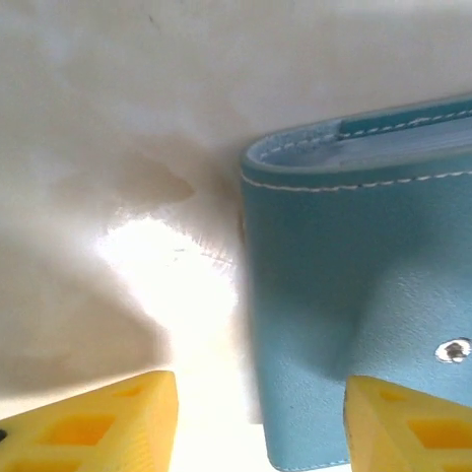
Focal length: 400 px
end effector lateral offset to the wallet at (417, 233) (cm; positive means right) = +3
